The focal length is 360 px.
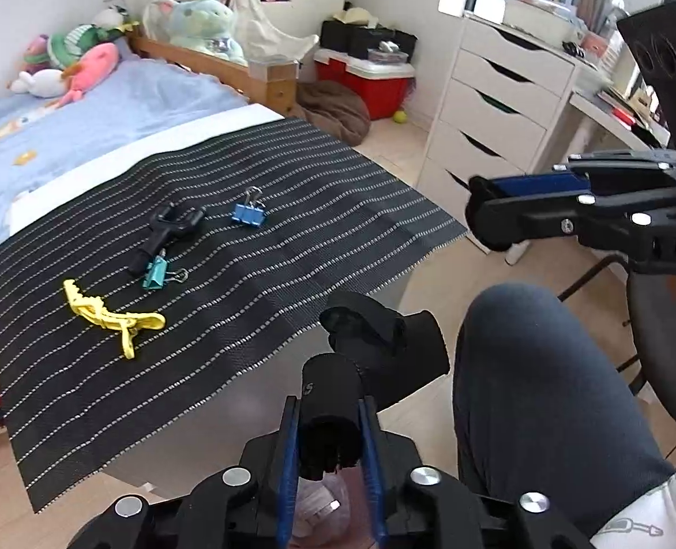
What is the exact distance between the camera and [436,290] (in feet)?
3.162

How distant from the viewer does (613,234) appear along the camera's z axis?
100 mm

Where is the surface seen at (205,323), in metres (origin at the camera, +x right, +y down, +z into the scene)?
(-0.091, 0.032, 0.231)

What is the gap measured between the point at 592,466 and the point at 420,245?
237mm

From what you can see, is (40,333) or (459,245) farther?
(459,245)

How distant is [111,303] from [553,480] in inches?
14.46

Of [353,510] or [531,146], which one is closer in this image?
[353,510]

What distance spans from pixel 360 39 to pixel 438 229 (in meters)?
1.486

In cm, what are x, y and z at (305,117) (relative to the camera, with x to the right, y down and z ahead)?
(-12.5, -63.1, 132.5)

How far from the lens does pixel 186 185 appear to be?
1.089ft

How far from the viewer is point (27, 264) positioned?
0.246 m

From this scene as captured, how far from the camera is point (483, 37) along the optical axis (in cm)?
75.6

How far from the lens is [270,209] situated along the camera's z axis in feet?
1.056

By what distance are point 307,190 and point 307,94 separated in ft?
4.555

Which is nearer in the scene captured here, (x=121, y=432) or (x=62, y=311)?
(x=121, y=432)

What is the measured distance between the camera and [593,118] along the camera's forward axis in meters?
0.644

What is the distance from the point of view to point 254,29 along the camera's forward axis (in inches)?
47.50

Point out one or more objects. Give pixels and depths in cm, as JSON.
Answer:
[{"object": "pink trash bin", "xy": [319, 526], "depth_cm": 49.7}]
